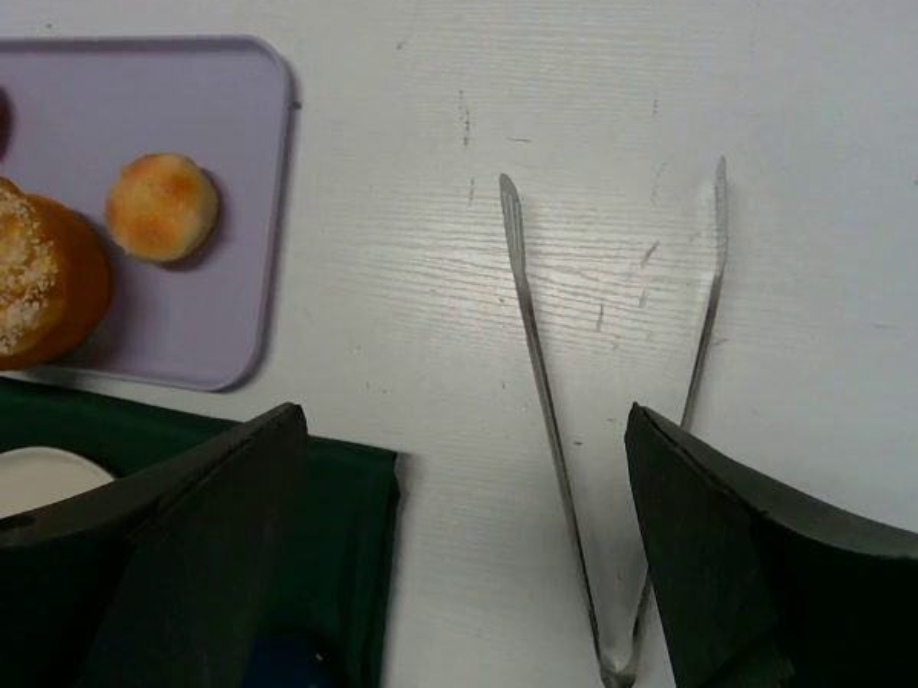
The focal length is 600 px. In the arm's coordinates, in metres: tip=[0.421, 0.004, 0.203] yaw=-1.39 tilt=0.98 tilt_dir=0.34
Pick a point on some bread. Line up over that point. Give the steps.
Bread: pixel (55, 282)
Going straight down, the gripper lands at: (558, 410)
Error right in the image ≈ -0.263 m
Error up in the image ≈ 0.067 m
Image right, in the arm's axes = (cos(yaw), sin(yaw)) = (cos(-1.39), sin(-1.39)) = (0.180, -0.984)
Image up, in the arm's axes = (-sin(yaw), cos(yaw)) = (0.984, 0.180)
Move = error right × image right + error up × image up = -0.263 × (0.180, -0.984) + 0.067 × (0.984, 0.180) = (0.019, 0.271) m
New position = tip + move = (0.421, 0.004) + (0.019, 0.271) = (0.440, 0.275) m
Length of the move = √(0.019² + 0.271²) = 0.272 m
Already lined up (within 0.02 m)? 0.272 ≥ 0.02, so no
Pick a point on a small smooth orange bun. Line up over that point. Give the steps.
Small smooth orange bun: pixel (161, 206)
Going straight down, the gripper lands at: (558, 410)
Error right in the image ≈ -0.223 m
Error up in the image ≈ 0.116 m
Image right, in the arm's axes = (cos(yaw), sin(yaw)) = (cos(-1.39), sin(-1.39)) = (0.180, -0.984)
Image up, in the arm's axes = (-sin(yaw), cos(yaw)) = (0.984, 0.180)
Move = error right × image right + error up × image up = -0.223 × (0.180, -0.984) + 0.116 × (0.984, 0.180) = (0.074, 0.240) m
New position = tip + move = (0.421, 0.004) + (0.074, 0.240) = (0.495, 0.244) m
Length of the move = √(0.074² + 0.240²) = 0.251 m
Already lined up (within 0.02 m)? 0.251 ≥ 0.02, so no
